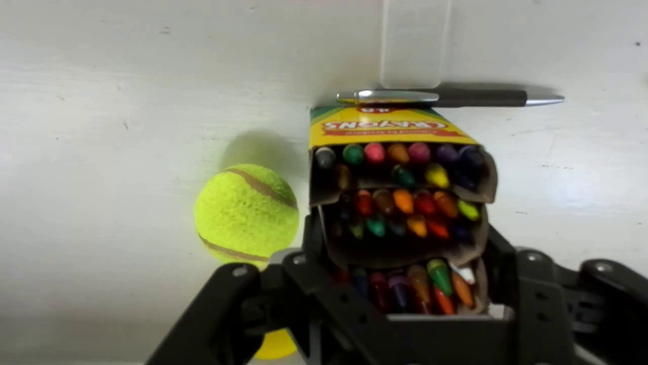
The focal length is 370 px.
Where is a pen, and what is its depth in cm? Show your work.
Pixel: (480, 98)
Endpoints: (337, 99), (562, 96)
Size in pixels = sqrt((562 - 337)^2 + (99 - 96)^2) = 225 px
Physical size ≈ 13.5 cm
Distance = focal length * physical size / size in pixels = 370 * 13.5 / 225 = 22.2 cm
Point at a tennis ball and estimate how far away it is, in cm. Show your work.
Pixel: (247, 215)
Endpoints: (207, 248), (286, 181)
Size in pixels = sqrt((286 - 207)^2 + (248 - 181)^2) = 104 px
Physical size ≈ 5.9 cm
Distance = focal length * physical size / size in pixels = 370 * 5.9 / 104 = 21.0 cm
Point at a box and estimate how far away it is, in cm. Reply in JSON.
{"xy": [389, 123], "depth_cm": 18.2}
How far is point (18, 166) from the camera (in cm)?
24.6
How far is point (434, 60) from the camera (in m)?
0.21
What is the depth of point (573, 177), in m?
0.25
